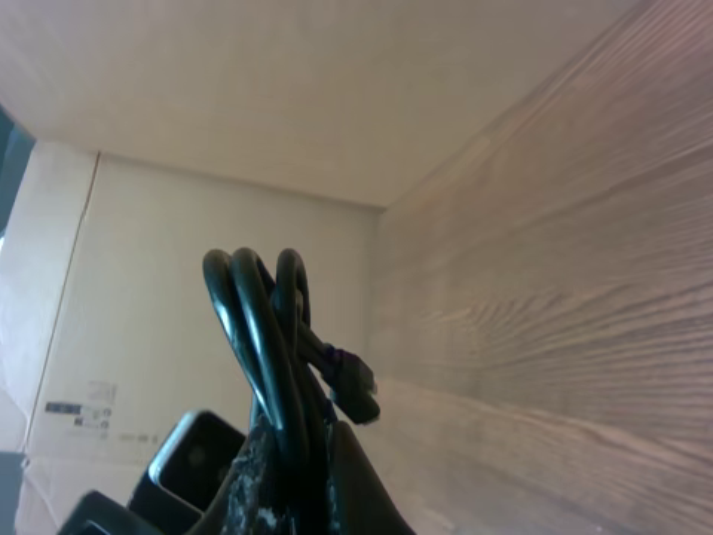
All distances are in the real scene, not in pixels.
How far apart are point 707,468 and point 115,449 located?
0.954m

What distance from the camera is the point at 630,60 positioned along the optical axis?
1.471ft

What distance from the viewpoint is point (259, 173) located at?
3.279 feet

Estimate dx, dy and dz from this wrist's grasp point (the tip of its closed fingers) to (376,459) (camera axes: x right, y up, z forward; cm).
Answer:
(4.4, -32.3, 80.7)

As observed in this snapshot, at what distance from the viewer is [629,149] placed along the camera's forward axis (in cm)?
43.5

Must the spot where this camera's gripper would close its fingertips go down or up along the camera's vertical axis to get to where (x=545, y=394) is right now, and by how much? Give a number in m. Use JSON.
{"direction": "down", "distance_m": 0.091}

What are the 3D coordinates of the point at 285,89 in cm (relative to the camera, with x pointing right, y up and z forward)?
(-9.9, 24.7, 66.3)

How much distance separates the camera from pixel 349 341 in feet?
3.705

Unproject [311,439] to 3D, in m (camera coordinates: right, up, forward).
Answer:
(-0.008, -0.030, 0.084)

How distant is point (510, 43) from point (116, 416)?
93.8 cm

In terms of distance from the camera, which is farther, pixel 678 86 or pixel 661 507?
pixel 678 86

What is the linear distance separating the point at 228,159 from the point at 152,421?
555 mm

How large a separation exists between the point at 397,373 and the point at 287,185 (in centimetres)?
47.2

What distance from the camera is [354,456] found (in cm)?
7.6

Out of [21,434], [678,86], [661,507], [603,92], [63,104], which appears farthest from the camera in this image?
[21,434]

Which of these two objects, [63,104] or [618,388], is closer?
[618,388]

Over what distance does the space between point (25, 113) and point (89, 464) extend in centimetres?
67.8

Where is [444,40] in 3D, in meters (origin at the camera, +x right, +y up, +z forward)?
(0.094, 0.244, 0.524)

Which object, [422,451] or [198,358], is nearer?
[422,451]

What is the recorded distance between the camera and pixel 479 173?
27.15 inches

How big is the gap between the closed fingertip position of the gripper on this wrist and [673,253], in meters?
0.379

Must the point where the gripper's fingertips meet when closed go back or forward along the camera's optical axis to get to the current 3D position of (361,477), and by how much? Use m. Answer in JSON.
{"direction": "back", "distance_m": 0.026}

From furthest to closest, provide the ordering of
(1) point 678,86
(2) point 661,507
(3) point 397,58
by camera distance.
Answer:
(3) point 397,58 → (1) point 678,86 → (2) point 661,507

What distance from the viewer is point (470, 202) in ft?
2.303

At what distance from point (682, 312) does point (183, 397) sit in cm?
89.3

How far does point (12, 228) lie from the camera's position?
932mm

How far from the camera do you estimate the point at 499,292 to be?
59.7cm
